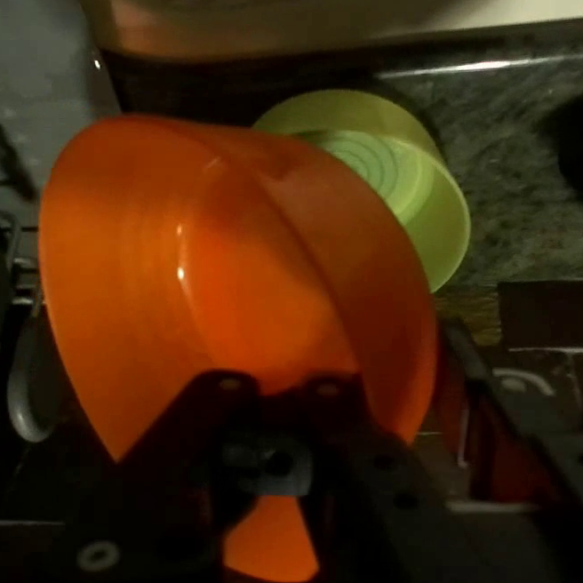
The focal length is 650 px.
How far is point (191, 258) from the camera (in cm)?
22.8
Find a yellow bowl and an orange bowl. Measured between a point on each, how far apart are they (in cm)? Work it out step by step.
Yellow bowl: pixel (358, 125), depth ≈ 26.2 cm
Orange bowl: pixel (169, 272), depth ≈ 22.9 cm
Gap across the image ≈ 9.2 cm
Depth gap = 26.2 − 22.9 = 3.3 cm
Distance = √(gap across the image² + depth gap²) = √(9.2² + 3.3²) = 9.8 cm
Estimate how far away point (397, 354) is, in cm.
13.4
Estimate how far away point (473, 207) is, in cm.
33.3
